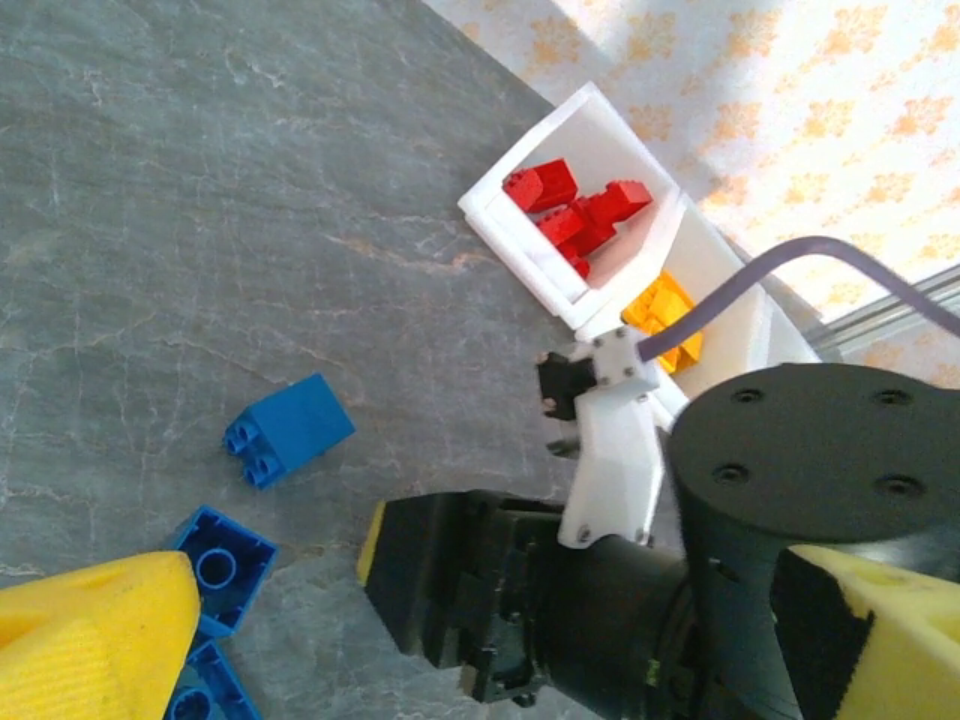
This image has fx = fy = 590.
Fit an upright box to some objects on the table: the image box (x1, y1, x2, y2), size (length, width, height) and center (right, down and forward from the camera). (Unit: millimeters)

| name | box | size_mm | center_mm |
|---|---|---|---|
| blue toy brick | [224, 374, 356, 489] | [43, 32, 32] | [-87, 34, 261] |

